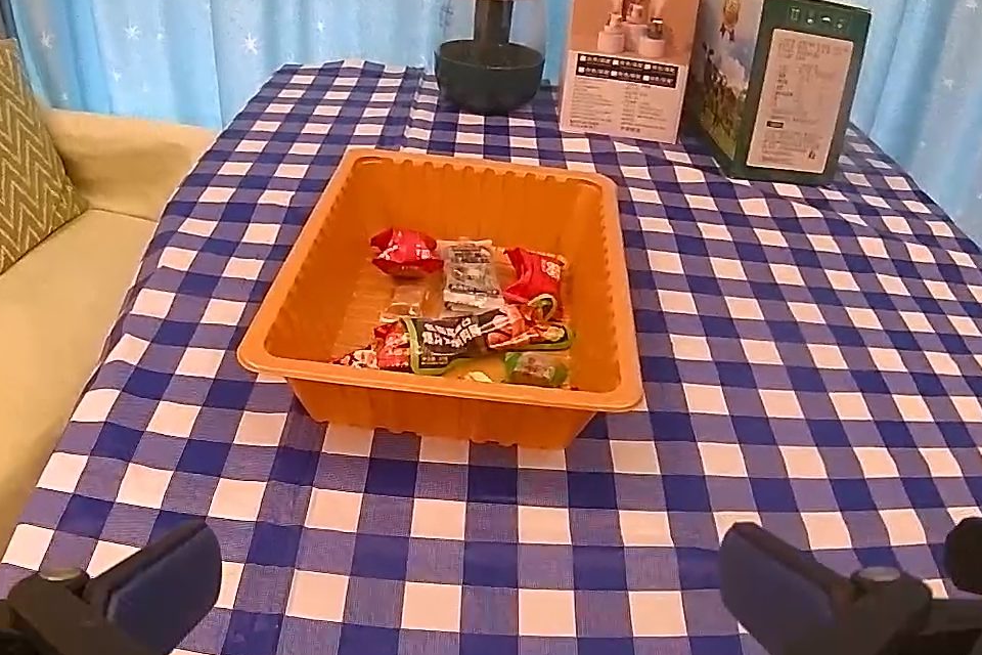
(1) Does the orange tray stretch wider than 10cm?
1) No 2) Yes
Solution: 2) Yes
(2) Which is the far one, the green box near x=784, y=80 or the dark jar?
1) the green box 2) the dark jar
Solution: 2) the dark jar
(3) Of the snacks and the white box near x=630, y=49, which has the smaller depth?
1) the white box 2) the snacks
Solution: 2) the snacks
